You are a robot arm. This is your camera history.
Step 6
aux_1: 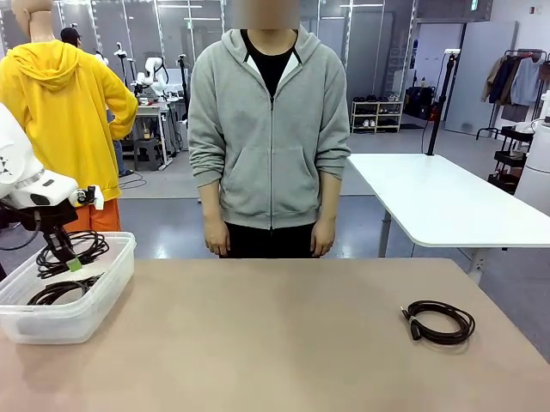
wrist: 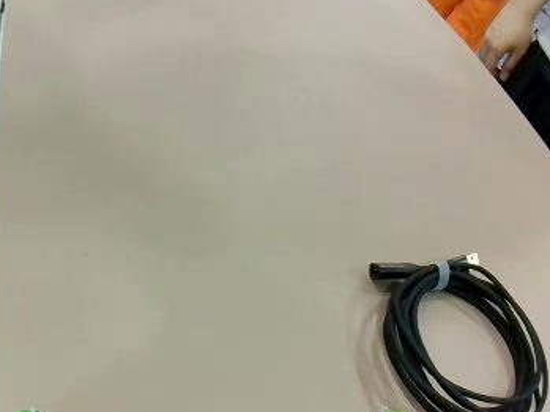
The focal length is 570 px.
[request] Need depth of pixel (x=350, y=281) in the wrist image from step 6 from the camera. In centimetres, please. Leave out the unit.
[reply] 39.2
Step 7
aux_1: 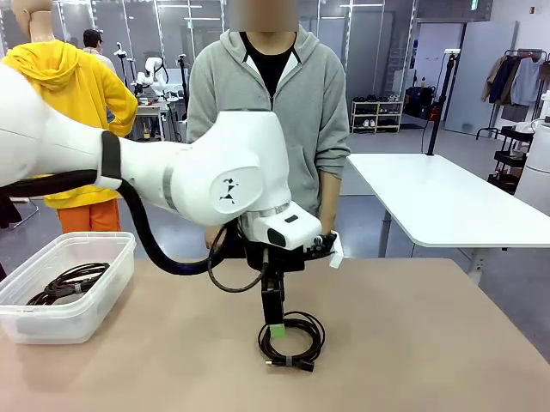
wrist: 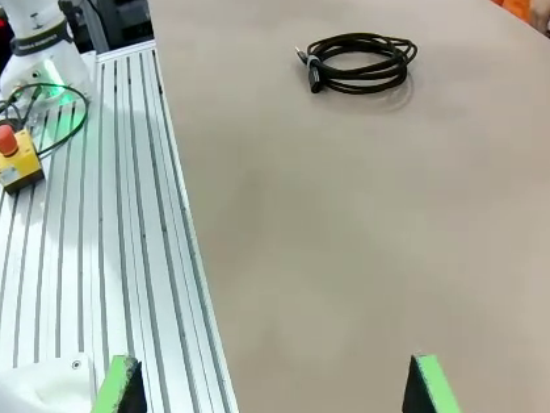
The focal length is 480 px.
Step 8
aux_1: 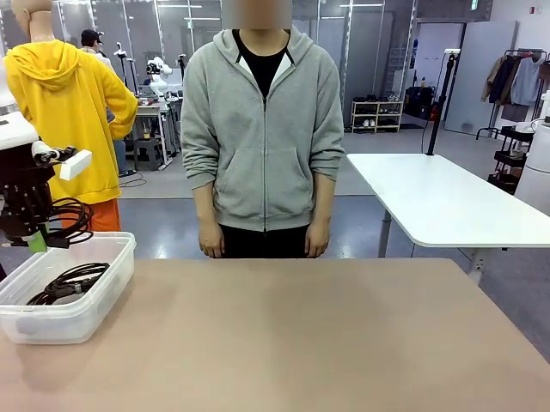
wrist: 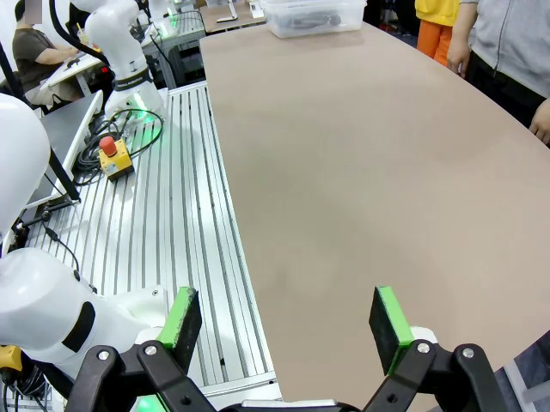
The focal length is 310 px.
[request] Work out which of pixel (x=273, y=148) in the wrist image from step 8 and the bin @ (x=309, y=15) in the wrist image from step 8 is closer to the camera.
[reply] pixel (x=273, y=148) in the wrist image from step 8
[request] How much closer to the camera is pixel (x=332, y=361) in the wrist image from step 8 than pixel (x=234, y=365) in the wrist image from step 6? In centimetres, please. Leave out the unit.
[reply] 5.4
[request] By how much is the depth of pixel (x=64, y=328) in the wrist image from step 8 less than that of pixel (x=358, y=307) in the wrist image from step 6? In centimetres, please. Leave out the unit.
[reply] 13.4
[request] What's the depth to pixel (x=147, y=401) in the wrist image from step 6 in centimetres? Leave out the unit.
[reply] 28.6
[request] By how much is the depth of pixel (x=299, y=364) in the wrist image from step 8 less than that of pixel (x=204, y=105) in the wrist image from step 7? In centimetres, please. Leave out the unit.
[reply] 28.7
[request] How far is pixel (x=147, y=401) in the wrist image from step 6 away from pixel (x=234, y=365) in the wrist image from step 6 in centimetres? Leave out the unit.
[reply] 5.7
